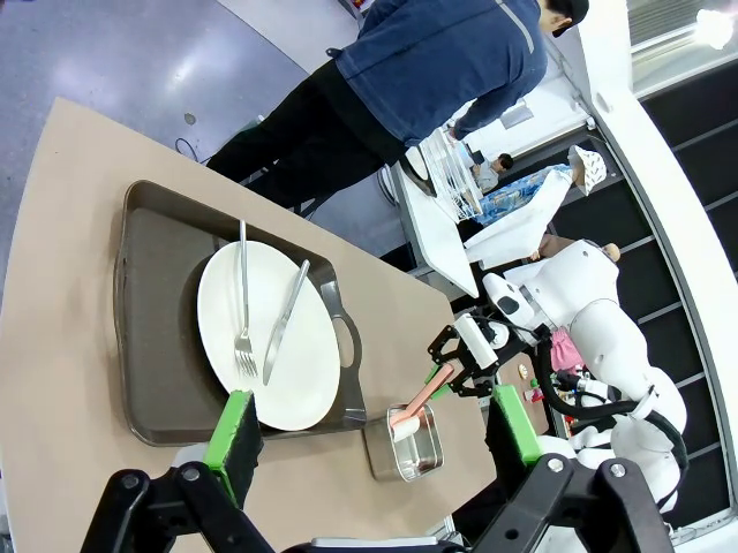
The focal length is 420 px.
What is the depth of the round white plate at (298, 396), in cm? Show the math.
True size: about 25.1 cm
Edges: (223, 247), (312, 424)
Size in pixels = sqrt((312 - 223)^2 + (424 - 247)^2) = 198 px
Depth = focal length * true size / size in pixels = 420 * 25.1 / 198 = 53.2 cm
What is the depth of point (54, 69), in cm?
115.0
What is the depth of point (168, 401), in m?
0.373
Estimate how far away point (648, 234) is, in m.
3.580
